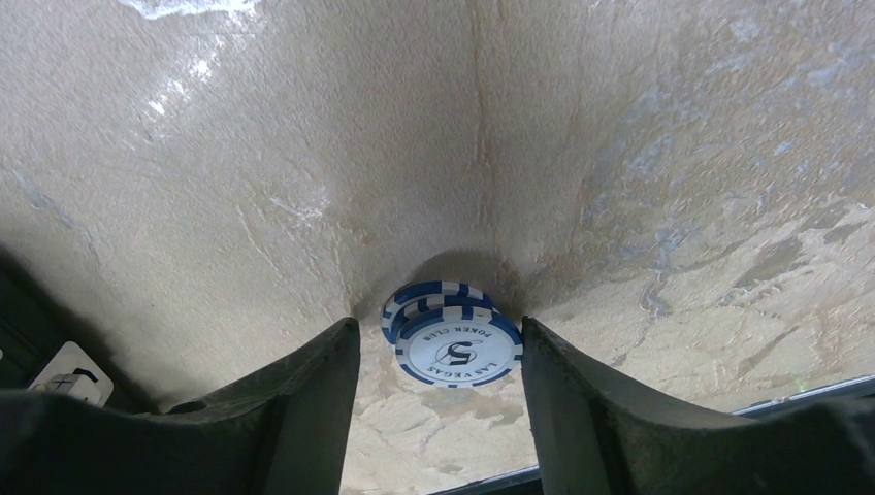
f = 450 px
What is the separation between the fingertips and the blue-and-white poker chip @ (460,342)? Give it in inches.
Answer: 0.5
